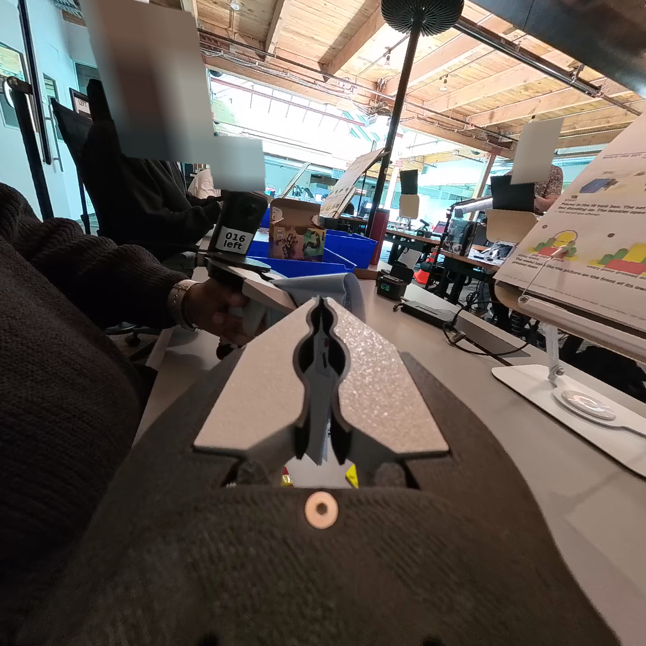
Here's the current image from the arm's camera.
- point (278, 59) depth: 470.0 cm
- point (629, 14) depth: 227.8 cm
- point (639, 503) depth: 27.3 cm
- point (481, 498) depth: 5.5 cm
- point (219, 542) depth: 4.6 cm
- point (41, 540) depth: 14.6 cm
